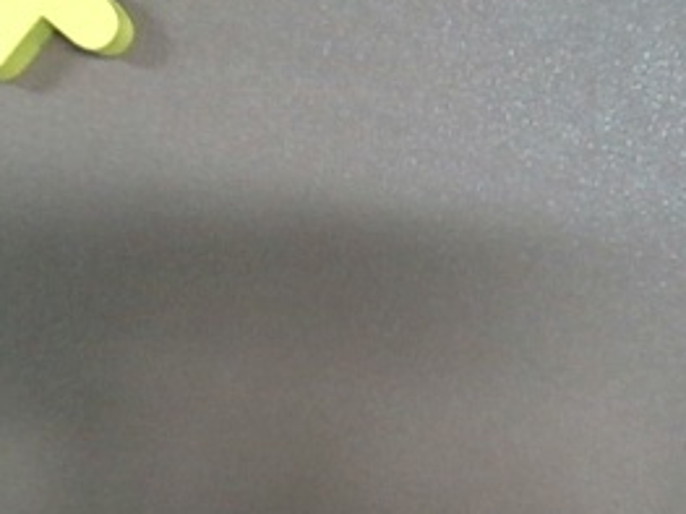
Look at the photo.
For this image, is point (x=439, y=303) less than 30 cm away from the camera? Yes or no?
yes

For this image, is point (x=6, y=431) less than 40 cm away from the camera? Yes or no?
yes

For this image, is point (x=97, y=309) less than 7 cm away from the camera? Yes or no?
no

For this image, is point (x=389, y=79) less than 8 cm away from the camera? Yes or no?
no

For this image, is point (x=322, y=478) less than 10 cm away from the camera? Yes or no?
no

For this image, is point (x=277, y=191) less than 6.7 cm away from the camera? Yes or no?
no

